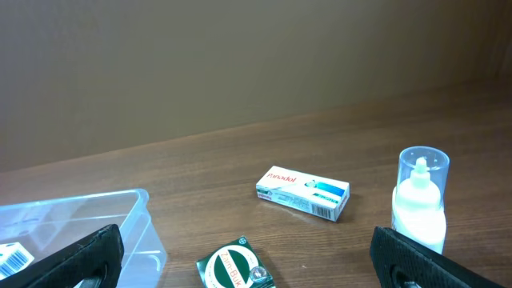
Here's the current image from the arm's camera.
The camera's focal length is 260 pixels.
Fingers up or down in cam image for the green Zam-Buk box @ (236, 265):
down
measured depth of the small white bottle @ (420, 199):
18 cm
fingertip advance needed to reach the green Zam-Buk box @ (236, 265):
12 cm
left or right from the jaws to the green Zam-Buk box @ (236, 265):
left
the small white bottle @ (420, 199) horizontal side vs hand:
right
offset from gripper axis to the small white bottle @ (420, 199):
11 cm right, 4 cm down
